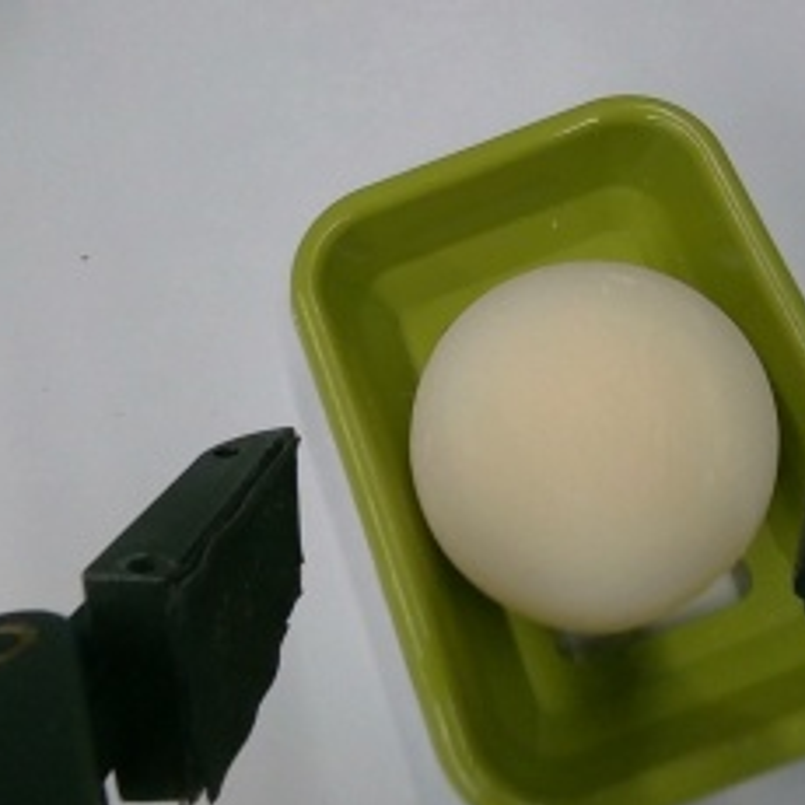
Input: Check whether the width of the cream-white ball near column 596, row 432 is under 93 mm.
Output: Yep
Input: dist the cream-white ball near column 596, row 432 to the green soap dish near column 586, row 740? Use mm.
Output: 60
